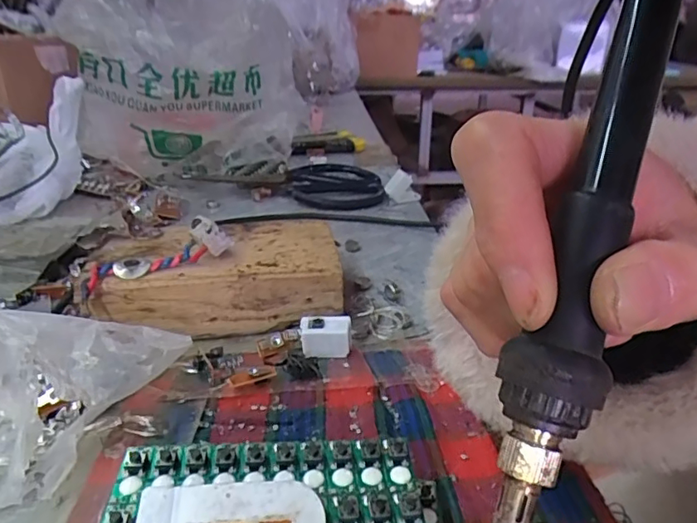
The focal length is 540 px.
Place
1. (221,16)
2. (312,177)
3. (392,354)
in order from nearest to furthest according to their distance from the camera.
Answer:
1. (392,354)
2. (221,16)
3. (312,177)

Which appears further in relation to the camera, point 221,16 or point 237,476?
point 221,16

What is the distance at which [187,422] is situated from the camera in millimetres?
243

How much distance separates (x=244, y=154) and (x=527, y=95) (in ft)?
4.04

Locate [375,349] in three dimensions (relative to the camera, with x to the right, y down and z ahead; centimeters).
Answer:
(1.5, 4.8, 29.8)

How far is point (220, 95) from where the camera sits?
0.50m

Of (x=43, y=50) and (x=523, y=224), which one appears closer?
(x=523, y=224)

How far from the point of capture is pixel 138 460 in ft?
0.57

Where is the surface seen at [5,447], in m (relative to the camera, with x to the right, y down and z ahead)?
(-0.144, 0.078, 0.227)

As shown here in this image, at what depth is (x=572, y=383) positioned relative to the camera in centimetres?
11.2

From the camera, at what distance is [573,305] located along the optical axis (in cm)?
11.9

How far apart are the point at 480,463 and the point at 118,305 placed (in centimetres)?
19.9

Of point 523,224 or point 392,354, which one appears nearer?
point 523,224

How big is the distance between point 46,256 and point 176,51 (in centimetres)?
20.3

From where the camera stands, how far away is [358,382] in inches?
10.56

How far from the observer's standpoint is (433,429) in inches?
9.44

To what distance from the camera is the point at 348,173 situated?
577 millimetres

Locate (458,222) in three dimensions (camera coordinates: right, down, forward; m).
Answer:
(0.043, -0.015, 0.211)

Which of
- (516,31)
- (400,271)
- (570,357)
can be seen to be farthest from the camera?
(516,31)

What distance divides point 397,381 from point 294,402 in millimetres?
52

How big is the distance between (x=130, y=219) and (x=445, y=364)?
0.22 meters

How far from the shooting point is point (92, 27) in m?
0.45

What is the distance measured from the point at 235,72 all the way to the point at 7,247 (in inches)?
9.28
